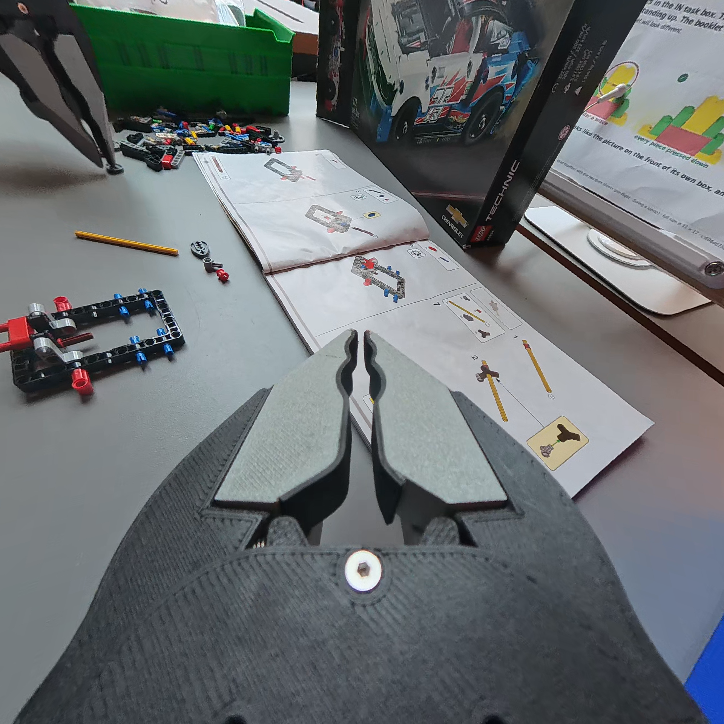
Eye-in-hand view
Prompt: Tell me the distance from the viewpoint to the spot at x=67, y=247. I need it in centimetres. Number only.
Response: 25.9

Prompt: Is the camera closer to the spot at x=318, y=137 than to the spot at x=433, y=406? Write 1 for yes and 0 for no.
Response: 0

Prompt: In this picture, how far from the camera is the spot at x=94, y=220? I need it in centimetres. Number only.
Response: 28.7

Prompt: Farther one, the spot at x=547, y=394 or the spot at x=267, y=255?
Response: spot at x=267, y=255

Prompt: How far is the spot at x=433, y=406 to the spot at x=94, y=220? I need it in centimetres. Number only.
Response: 36.7

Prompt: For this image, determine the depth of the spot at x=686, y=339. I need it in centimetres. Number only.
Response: 31.0

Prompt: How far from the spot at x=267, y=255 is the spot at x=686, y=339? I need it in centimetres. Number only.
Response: 42.4

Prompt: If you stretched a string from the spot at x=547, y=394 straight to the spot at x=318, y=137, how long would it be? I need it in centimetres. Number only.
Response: 52.1

